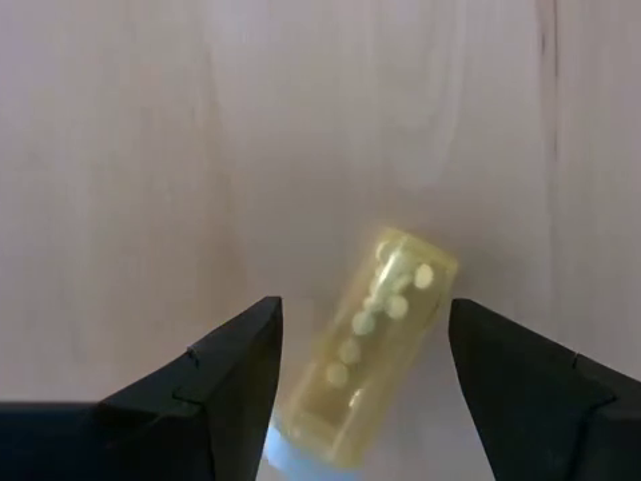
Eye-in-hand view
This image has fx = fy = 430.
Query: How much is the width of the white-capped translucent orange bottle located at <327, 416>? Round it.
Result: 2 centimeters.
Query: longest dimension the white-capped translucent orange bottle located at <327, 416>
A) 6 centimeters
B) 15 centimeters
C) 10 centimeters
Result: A)
